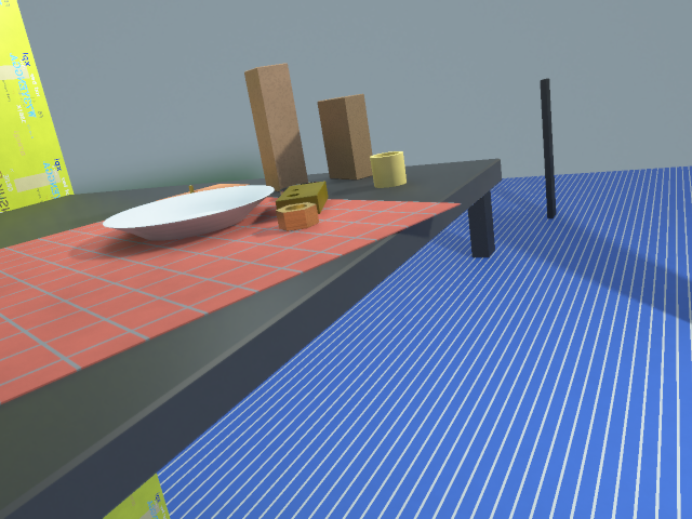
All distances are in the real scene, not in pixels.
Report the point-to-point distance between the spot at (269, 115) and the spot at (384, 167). About 17.0cm
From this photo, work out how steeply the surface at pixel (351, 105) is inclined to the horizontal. About 89°
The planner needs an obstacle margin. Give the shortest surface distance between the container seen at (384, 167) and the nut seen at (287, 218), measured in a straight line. About 13.7cm
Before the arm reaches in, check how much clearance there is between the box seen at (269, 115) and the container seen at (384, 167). About 11.3cm
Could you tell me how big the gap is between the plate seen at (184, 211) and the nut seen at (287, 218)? About 3.6cm
